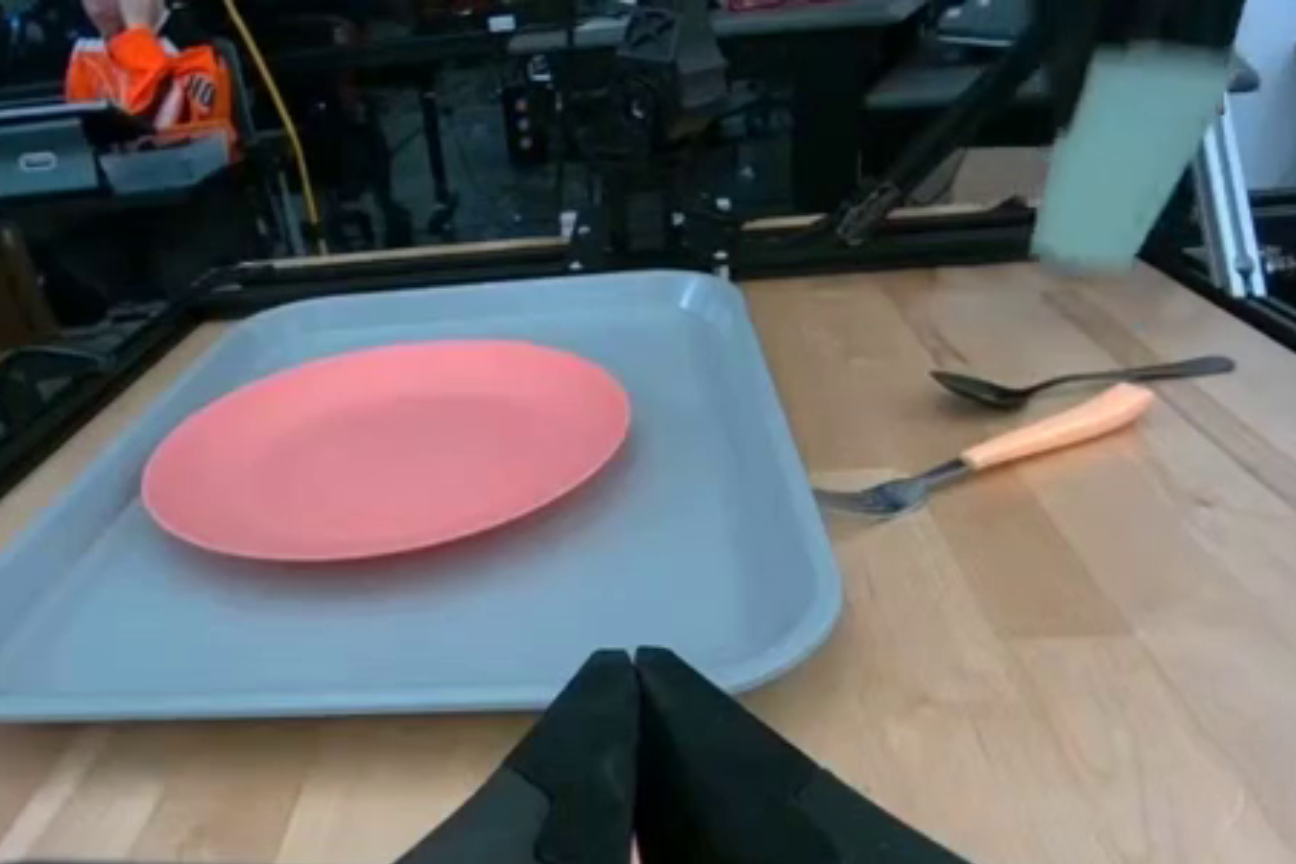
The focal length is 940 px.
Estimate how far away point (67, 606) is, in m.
0.405
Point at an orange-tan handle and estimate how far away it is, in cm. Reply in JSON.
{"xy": [1092, 419], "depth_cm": 44.5}
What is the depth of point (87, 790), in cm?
31.0
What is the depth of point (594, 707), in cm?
8.8
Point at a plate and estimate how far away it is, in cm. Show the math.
Pixel: (390, 447)
Edges: (141, 491), (630, 410)
Size in the image = √((630 − 141)² + (491 − 410)²) = 496 px
Physical size ≈ 24.0 cm
Distance = focal length × physical size ÷ size in the image = 940 × 24.0 ÷ 496 = 45.5 cm
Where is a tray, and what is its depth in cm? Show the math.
Pixel: (113, 623)
Edges: (18, 537), (805, 471)
Size in the image = √((805 − 18)² + (537 − 471)²) = 790 px
Physical size ≈ 35.0 cm
Distance = focal length × physical size ÷ size in the image = 940 × 35.0 ÷ 790 = 41.6 cm
